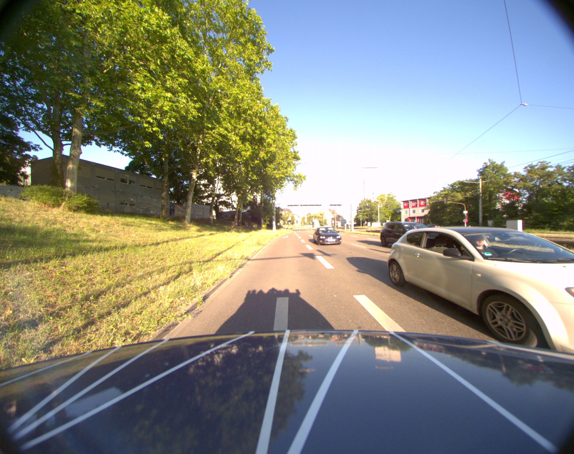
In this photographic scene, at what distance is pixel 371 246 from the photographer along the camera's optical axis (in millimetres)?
14918

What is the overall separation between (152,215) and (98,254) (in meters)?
24.7

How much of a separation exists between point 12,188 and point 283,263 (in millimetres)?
24681

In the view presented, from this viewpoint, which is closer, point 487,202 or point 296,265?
point 296,265

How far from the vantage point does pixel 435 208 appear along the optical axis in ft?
190

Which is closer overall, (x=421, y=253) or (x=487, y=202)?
(x=421, y=253)

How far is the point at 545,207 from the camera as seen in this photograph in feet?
105

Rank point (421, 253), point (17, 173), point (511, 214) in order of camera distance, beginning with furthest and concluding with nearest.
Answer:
point (511, 214) > point (17, 173) > point (421, 253)

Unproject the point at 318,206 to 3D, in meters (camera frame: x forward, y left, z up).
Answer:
(42.04, -6.32, 4.82)

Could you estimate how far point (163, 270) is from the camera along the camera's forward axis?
22.8ft

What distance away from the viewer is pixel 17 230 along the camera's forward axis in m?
6.40

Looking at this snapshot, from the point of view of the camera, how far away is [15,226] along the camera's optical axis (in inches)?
262

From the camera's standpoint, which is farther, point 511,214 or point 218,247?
point 511,214

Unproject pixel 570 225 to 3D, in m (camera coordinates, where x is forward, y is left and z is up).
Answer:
(28.84, -40.43, 0.57)

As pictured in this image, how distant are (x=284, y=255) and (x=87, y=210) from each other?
11.5m

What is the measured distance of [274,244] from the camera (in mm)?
18782

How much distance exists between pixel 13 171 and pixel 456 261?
109ft

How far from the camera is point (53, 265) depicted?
207 inches

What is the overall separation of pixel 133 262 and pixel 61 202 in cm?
750

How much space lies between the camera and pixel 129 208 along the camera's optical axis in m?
26.4

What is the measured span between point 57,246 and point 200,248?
5896 millimetres

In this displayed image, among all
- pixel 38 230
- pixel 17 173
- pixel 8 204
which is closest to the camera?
pixel 38 230

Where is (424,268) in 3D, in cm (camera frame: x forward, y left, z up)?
(386, -261, -74)
